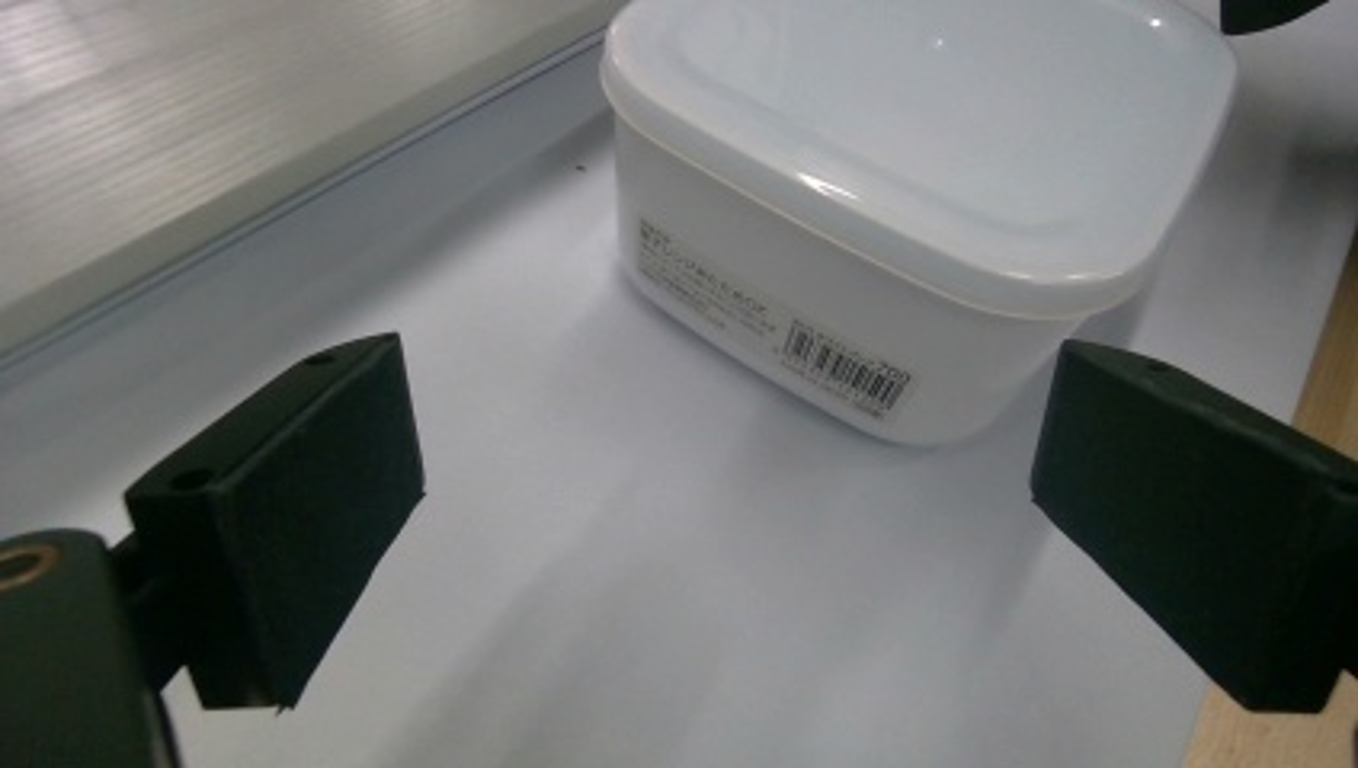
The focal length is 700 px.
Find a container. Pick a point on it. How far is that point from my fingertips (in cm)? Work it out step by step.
Where the fingertips would meet: at (741, 396), depth ≈ 11.2 cm
Container: at (930, 145), depth ≈ 13.1 cm
Forward = object depth - fingertip depth = 13.1 - 11.2 = 1.9 cm
Right of the fingertips ≈ 3.8 cm
Down from the fingertips ≈ -4.7 cm
Distance = √(forward² + right² + down²) = √(1.9² + 3.8² + (-4.7)²) = 6.3 cm
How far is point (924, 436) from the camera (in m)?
0.158
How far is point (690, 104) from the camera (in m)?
0.129
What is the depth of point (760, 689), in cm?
13.1
